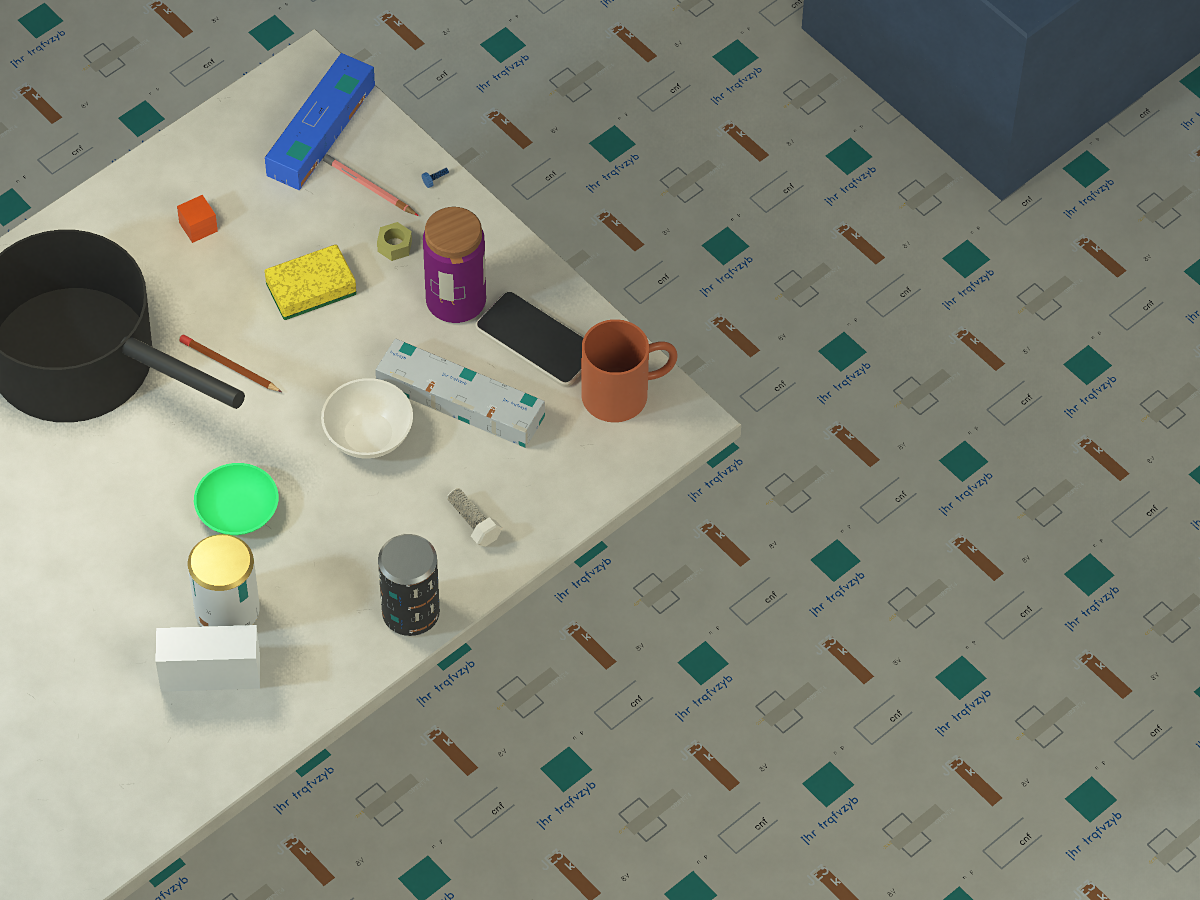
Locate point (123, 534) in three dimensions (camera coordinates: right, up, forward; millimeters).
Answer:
(-550, -97, 4577)

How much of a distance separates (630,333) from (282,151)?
0.517 metres

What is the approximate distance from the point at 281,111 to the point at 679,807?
41.01 inches

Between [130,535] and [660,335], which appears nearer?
[130,535]

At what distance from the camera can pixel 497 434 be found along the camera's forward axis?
4.651 m

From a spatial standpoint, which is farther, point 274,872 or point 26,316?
point 274,872

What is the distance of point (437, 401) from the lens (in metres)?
4.655

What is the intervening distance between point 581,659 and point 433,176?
768mm

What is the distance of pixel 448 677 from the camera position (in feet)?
17.239

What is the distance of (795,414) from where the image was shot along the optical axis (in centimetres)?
548.6

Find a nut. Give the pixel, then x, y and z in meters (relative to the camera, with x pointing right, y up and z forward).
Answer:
(394, 249), at (-0.247, 0.241, 4.775)

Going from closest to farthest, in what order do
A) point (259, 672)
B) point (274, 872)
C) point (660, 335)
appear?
1. point (259, 672)
2. point (274, 872)
3. point (660, 335)

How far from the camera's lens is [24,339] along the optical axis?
4719 mm

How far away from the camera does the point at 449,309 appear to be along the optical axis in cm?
471.2

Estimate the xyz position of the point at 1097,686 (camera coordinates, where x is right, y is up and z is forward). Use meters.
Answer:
(0.659, -0.313, 5.255)

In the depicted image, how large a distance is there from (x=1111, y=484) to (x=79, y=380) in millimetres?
1554

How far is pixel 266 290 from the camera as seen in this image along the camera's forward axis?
4766 mm

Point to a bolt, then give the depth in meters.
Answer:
(475, 518), 4.565 meters

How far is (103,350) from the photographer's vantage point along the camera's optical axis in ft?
15.457
